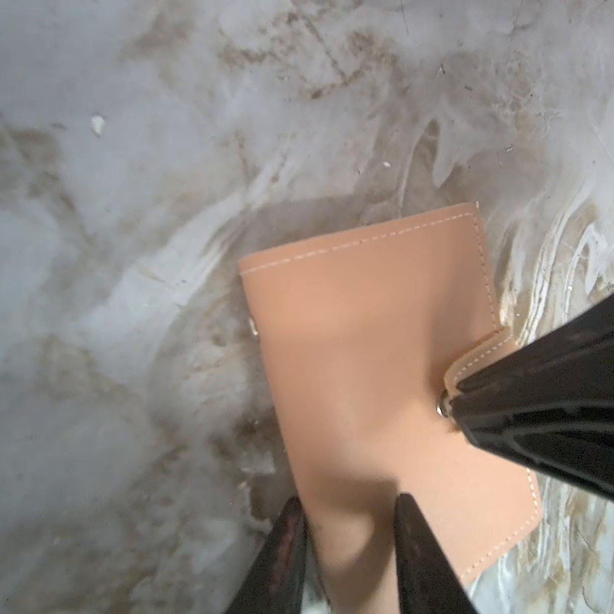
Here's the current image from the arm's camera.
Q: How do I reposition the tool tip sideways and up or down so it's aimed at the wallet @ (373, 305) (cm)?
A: Right 1 cm, up 5 cm.
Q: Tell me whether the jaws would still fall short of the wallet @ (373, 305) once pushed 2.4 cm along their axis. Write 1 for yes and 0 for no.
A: 0
